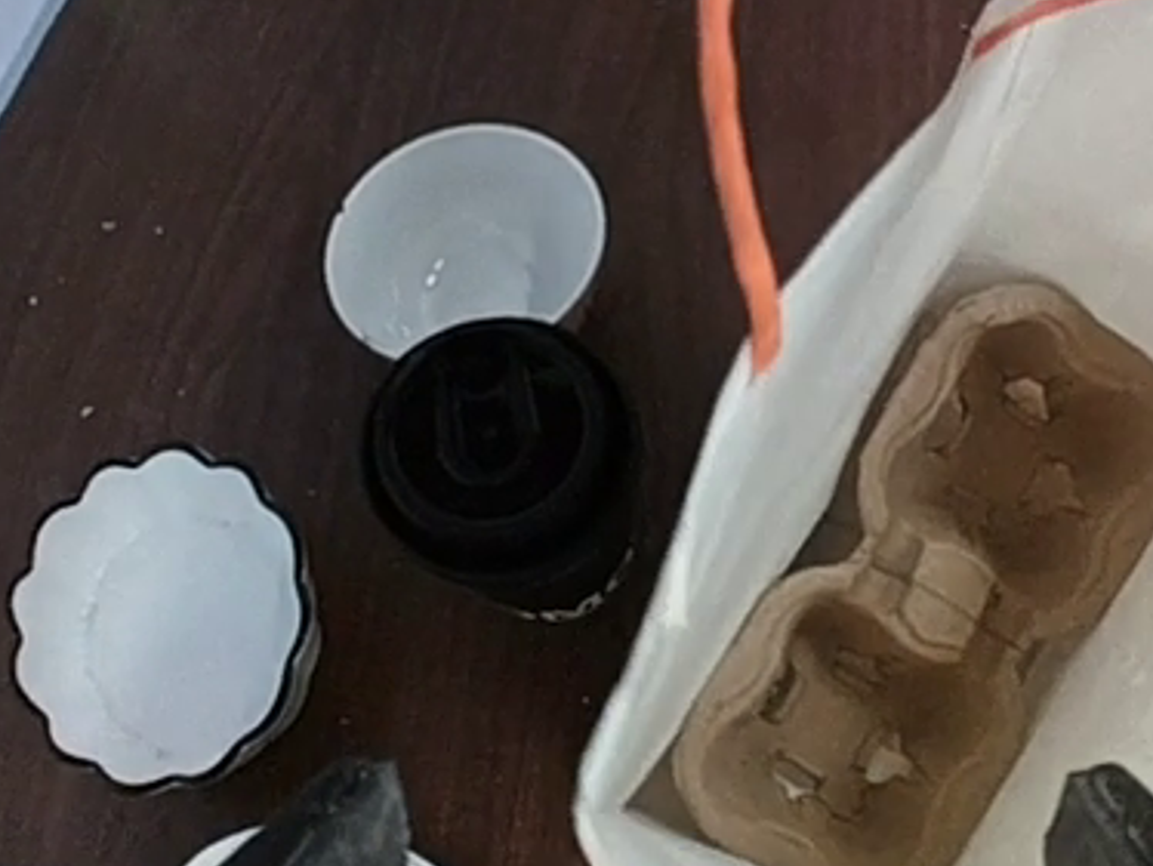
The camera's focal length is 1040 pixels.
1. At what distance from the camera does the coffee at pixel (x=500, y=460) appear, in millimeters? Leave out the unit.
297
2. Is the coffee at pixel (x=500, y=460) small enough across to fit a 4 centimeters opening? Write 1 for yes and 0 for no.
0
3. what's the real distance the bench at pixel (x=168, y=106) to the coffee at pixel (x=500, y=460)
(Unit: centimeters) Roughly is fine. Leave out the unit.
39
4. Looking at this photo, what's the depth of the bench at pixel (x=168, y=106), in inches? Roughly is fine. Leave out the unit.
21
